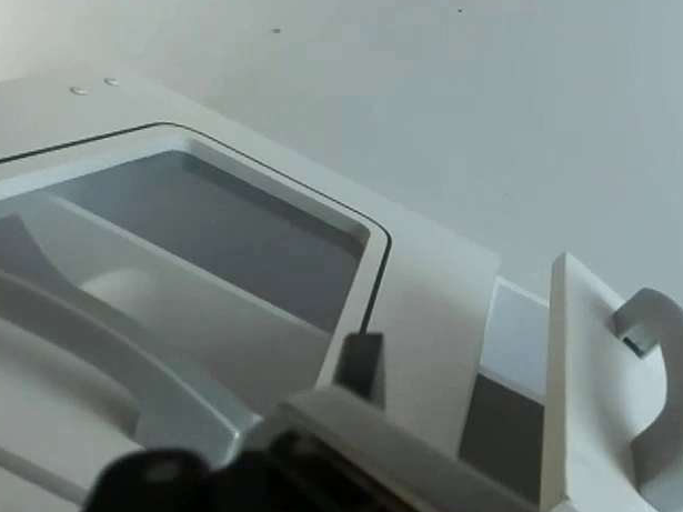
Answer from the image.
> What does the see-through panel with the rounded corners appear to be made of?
Glass or clear plastic
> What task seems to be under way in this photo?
The gripper seems to be opening or closing a unit that has handles.
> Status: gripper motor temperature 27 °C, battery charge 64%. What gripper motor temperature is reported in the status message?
27 °C
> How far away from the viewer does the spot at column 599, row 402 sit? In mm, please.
230
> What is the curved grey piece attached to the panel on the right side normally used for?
It is normally used as a handle for pulling the panel open or closed.
